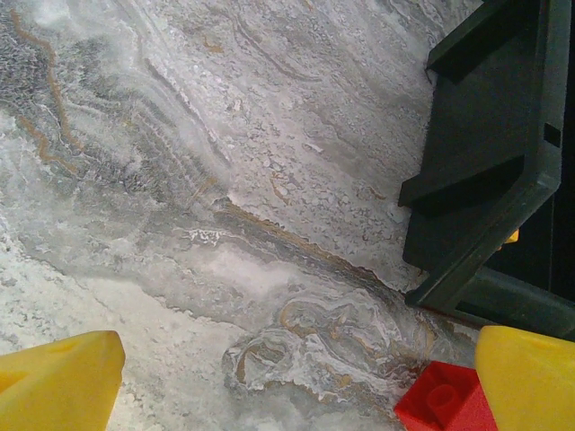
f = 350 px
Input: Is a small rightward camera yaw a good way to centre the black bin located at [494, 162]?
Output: Yes
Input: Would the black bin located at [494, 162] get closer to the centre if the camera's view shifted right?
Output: Yes
